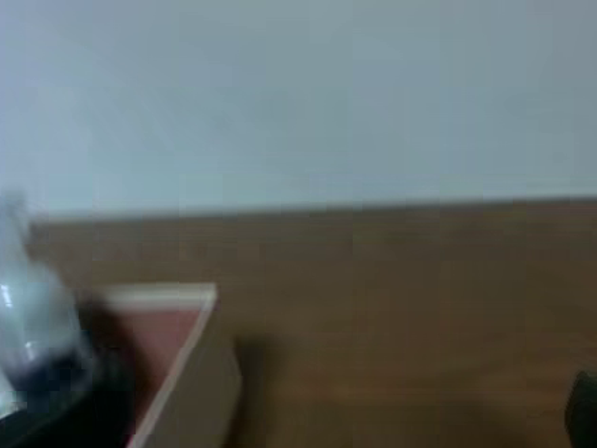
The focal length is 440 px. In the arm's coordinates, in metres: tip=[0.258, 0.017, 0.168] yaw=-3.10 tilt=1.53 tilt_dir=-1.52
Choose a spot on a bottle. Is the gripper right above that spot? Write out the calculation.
Bottle: pixel (25, 303)
Spot straight below the gripper: below the image
Error right in the image ≈ -0.189 m
Error up in the image ≈ 0.131 m
Image right, in the arm's axes = (cos(yaw), sin(yaw)) = (cos(-3.10), sin(-3.10)) = (-0.999, -0.042)
Image up, in the arm's axes = (-sin(yaw), cos(yaw)) = (0.042, -0.999)
Move = error right × image right + error up × image up = -0.189 × (-0.999, -0.042) + 0.131 × (0.042, -0.999) = (0.194, -0.123) m
New position = tip + move = (0.258, 0.017) + (0.194, -0.123) = (0.452, -0.106) m
Distance to move = √(0.194² + (-0.123)²) = 0.230 m
Lined up (within 0.02 m)? 0.230 ≥ 0.02, so no
